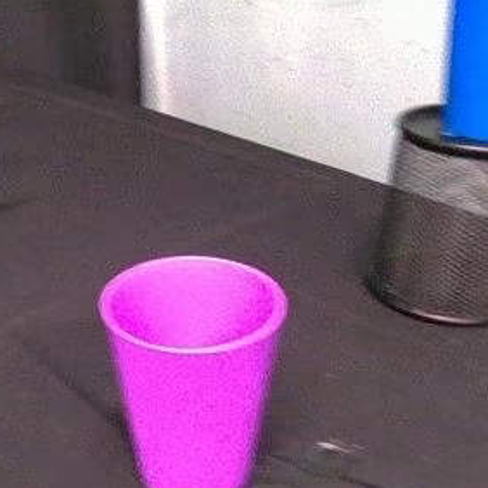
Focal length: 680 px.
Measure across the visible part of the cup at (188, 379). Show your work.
Physical span ≈ 5.4 cm
Endpoints: (115, 363), (265, 396)
Apparent span = √((265 − 115)² + (396 − 363)²) = 154 px
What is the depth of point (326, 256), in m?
0.442
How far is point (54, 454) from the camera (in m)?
0.291
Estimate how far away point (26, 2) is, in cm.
93.1
